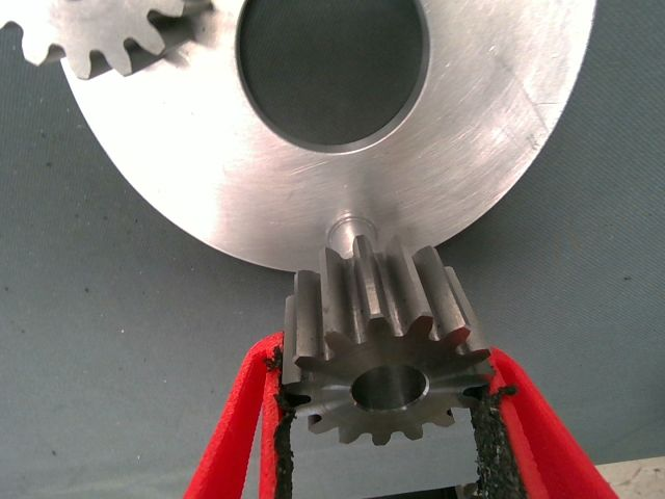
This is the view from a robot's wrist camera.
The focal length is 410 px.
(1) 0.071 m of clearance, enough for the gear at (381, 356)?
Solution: Yes
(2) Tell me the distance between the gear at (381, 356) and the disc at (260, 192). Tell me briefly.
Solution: Looks like 0.070 m.
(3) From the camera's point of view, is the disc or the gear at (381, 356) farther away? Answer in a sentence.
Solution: The disc is farther.
